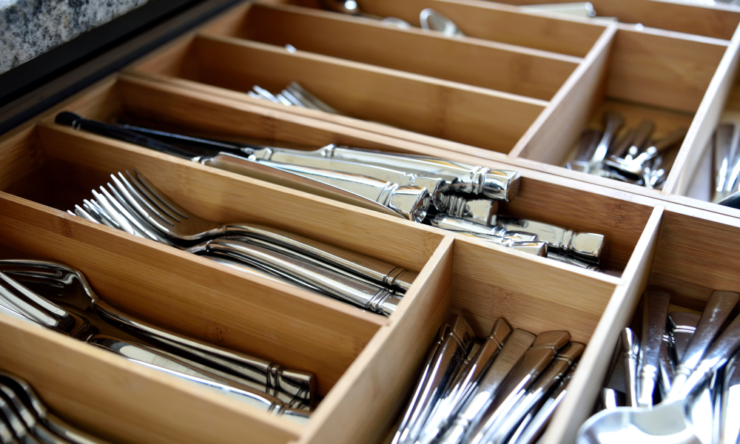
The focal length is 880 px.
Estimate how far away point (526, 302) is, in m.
0.366
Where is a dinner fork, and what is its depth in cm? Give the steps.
Pixel: (200, 231)
Edge pixels: (93, 193), (413, 280)
Span in pixels = √((413 - 93)² + (280 - 193)²) = 332 px
Physical span ≈ 15.3 cm
Depth = focal length · physical span / span in pixels = 880 · 15.3 / 332 = 40.6 cm
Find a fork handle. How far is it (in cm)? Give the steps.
Pixel: (217, 354)
Edge pixels: (93, 305), (313, 392)
Span in pixels = √((313 - 93)² + (392 - 305)²) = 237 px
Physical span ≈ 9.6 cm
Depth = focal length · physical span / span in pixels = 880 · 9.6 / 237 = 35.6 cm
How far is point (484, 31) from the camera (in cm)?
57.2
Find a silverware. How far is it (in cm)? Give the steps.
Pixel: (368, 157)
Edge pixels: (65, 120), (516, 183)
Span in pixels = √((516 - 65)² + (183 - 120)²) = 455 px
Physical span ≈ 21.0 cm
Depth = focal length · physical span / span in pixels = 880 · 21.0 / 455 = 40.6 cm
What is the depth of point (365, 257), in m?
0.384
